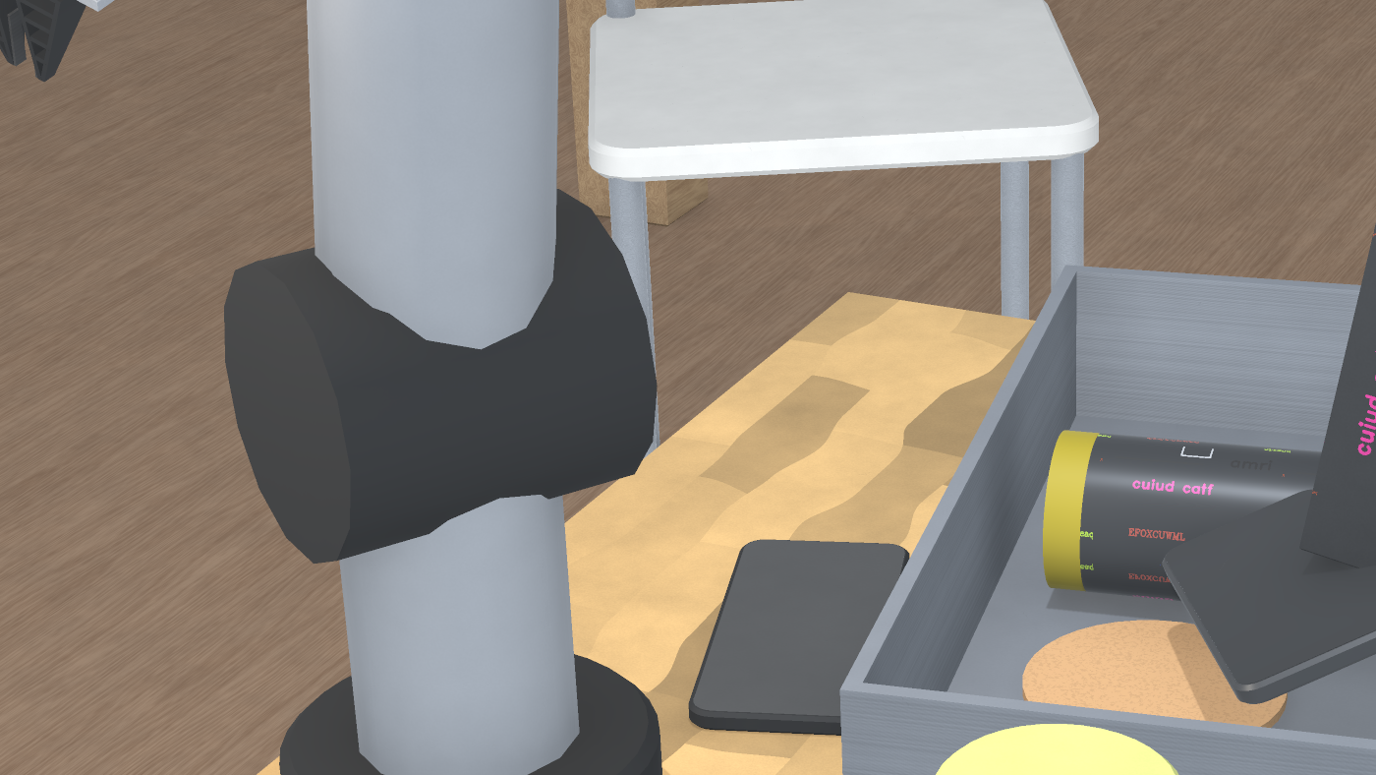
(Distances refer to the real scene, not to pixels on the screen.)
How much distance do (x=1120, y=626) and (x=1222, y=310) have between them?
21.2 cm

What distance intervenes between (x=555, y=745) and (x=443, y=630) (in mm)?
68

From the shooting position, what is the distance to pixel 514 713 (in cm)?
107.1

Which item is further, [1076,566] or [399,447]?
[1076,566]

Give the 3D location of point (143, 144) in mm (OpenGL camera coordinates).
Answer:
(-729, 326, -4100)

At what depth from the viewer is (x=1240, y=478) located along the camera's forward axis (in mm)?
1208

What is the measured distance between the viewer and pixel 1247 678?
3.511 feet

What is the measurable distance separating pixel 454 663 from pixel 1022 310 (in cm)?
207.1

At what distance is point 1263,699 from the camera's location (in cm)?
106.5

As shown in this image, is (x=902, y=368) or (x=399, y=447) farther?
(x=902, y=368)

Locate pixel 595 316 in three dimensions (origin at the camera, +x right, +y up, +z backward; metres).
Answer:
(-0.031, 0.024, -1.028)

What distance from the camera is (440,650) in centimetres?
105.6

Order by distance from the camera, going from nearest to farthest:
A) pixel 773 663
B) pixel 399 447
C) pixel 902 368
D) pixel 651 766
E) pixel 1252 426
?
pixel 399 447
pixel 651 766
pixel 773 663
pixel 1252 426
pixel 902 368

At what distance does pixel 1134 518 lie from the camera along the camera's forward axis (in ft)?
3.981

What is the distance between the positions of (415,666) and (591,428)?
106mm

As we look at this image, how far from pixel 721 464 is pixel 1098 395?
177 millimetres

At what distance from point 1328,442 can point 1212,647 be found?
85 mm

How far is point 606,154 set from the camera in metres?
2.603

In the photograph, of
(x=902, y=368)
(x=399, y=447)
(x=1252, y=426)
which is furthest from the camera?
(x=902, y=368)

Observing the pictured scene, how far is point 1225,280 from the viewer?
4.488 feet

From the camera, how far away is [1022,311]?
10.102ft

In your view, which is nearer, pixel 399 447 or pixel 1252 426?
pixel 399 447

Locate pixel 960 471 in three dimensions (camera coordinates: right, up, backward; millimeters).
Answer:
(107, -33, -1201)
